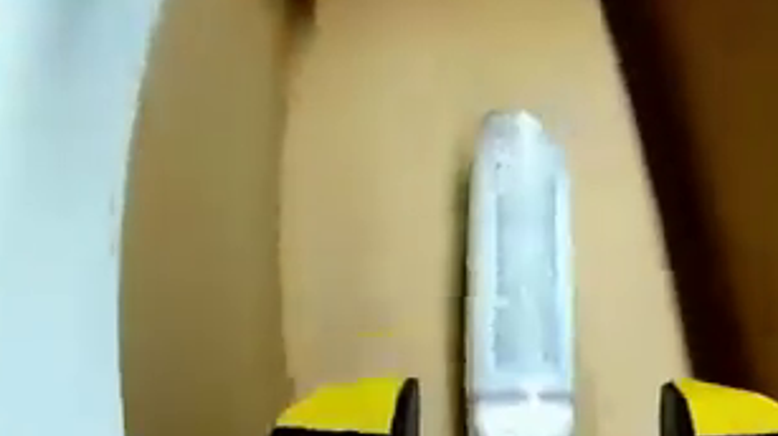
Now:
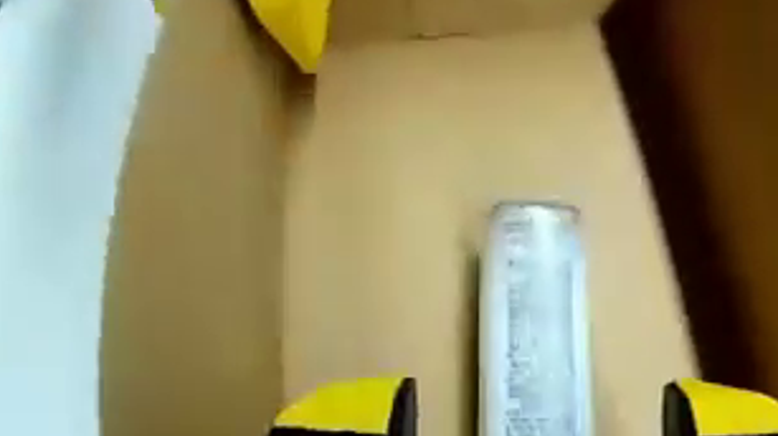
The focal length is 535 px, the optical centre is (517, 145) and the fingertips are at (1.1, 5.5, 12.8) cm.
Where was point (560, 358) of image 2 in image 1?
[544, 262]
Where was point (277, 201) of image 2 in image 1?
[280, 114]
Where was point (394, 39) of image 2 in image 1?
out of view
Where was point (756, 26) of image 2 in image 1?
out of view
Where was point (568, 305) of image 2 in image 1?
[552, 214]
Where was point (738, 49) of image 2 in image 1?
out of view
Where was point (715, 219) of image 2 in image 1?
[696, 162]
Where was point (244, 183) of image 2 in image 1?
[251, 98]
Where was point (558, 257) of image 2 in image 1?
[543, 169]
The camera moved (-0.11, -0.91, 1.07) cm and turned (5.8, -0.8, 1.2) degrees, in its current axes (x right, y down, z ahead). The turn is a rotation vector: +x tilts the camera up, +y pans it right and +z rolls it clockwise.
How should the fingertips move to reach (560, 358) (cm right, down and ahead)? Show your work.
Match in image 1: (544, 262)
Lens distortion: too large to triangulate
Depth ≈ 12.6 cm
Right of the camera ≈ 1.1 cm
Down from the camera ≈ 5.3 cm
Offset = (right, down, depth) - fingertips = (1.1, 5.3, 12.6) - (1.1, 5.5, 12.8) = (0.0, -0.2, -0.2) cm
Would closing now pinch that exact spot? yes
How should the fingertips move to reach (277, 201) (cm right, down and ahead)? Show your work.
Match in image 1: (280, 114)
Lens distortion: too large to triangulate
Depth ≈ 16.3 cm
Right of the camera ≈ -7.9 cm
Down from the camera ≈ 1.8 cm
Offset = (right, down, depth) - fingertips = (-7.9, 1.8, 16.3) - (1.1, 5.5, 12.8) = (-9.0, -3.7, 3.5) cm
Would closing now pinch that exact spot? no
